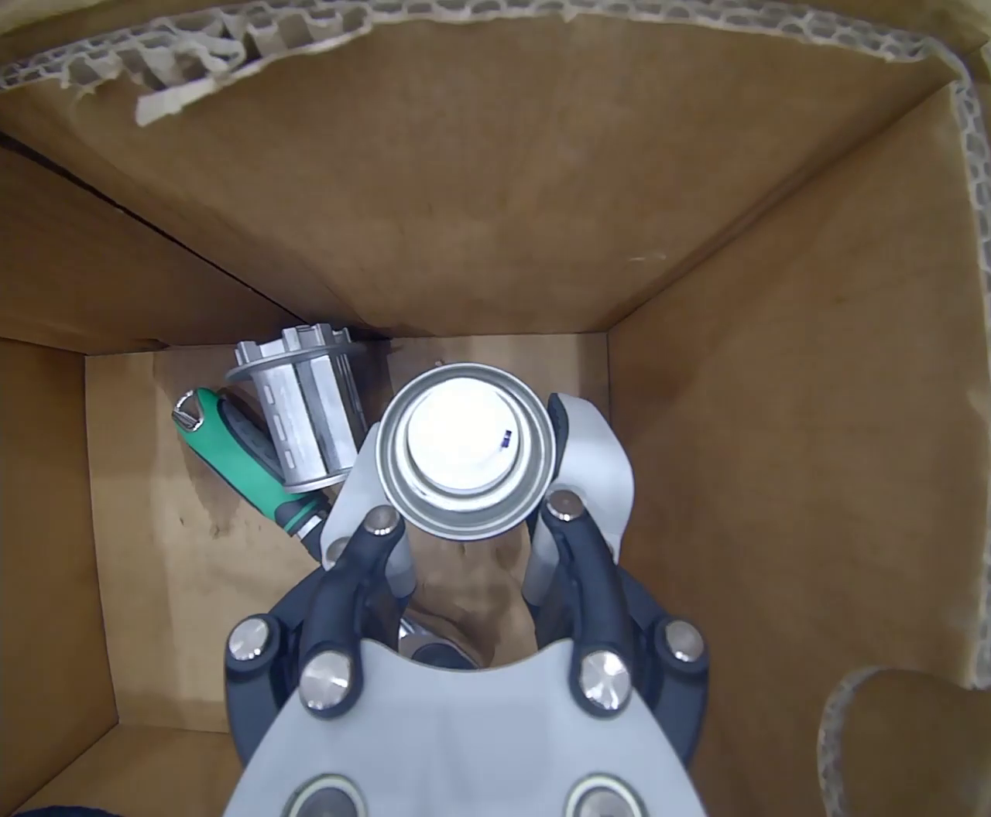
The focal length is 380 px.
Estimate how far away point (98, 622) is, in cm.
19.5
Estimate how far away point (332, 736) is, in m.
0.051
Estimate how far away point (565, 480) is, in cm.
9.3
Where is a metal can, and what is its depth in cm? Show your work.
Position in the image: (466, 438)
Edges: (378, 440), (554, 462)
Apparent span = √((554 − 378)² + (462 − 440)²) = 177 px
Physical span ≈ 4.4 cm
Depth = focal length × physical span ÷ apparent span = 380 × 4.4 ÷ 177 = 9.4 cm
